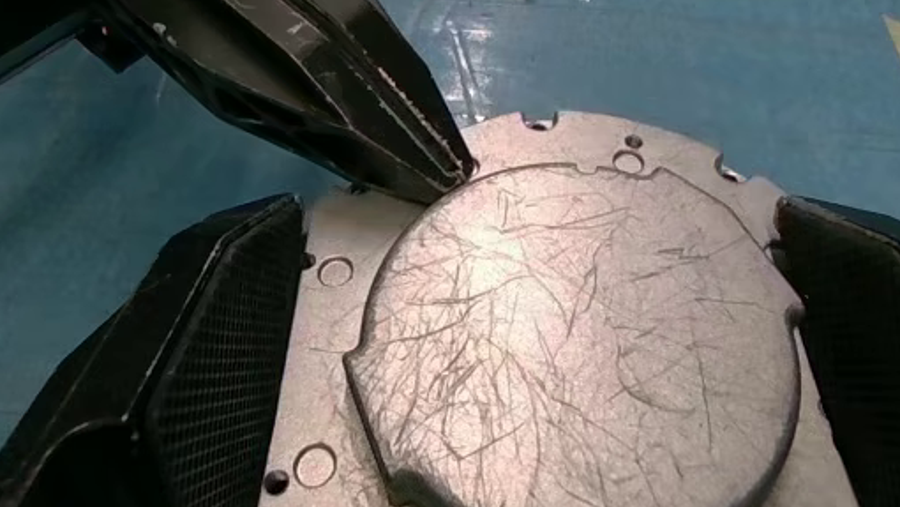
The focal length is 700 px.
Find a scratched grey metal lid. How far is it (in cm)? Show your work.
Location: (572, 366)
Edge pixels: (346, 366), (796, 366)
Size in the image = 796 - 346 = 450 px
Actual size ≈ 5.0 cm
Depth = focal length × actual size / size in the image = 700 × 5.0 / 450 = 7.8 cm
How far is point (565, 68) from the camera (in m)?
0.191
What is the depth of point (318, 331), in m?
0.086
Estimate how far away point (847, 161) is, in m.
0.173
